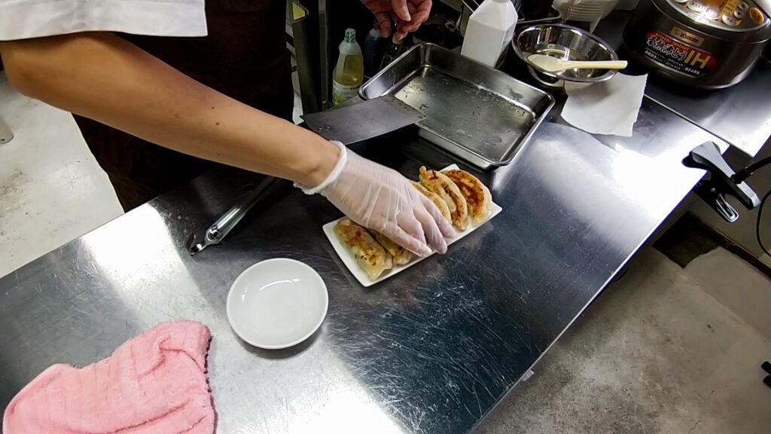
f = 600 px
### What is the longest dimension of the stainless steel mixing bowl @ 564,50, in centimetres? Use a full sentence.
The maximum extent of the stainless steel mixing bowl @ 564,50 is roughly 17.2 cm.

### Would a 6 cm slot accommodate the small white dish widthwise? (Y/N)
N

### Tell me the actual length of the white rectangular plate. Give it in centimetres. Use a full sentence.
From one end to the other, the white rectangular plate is roughly 18.2 cm.

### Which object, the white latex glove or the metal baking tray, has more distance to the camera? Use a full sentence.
In this photo, of the white latex glove and the metal baking tray, the more distant one is the metal baking tray.

